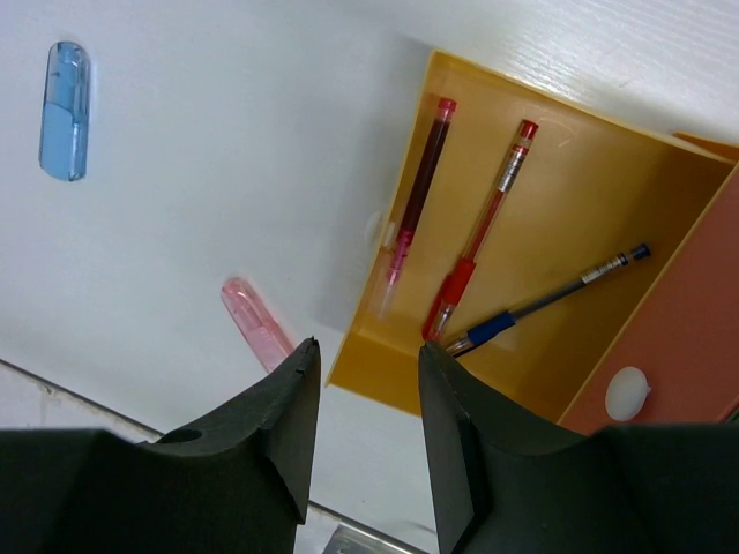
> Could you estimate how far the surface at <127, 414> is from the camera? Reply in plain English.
The depth is 39.8 cm.
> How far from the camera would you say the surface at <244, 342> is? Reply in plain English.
34.1 cm from the camera.
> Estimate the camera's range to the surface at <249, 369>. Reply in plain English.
Around 35.1 cm.
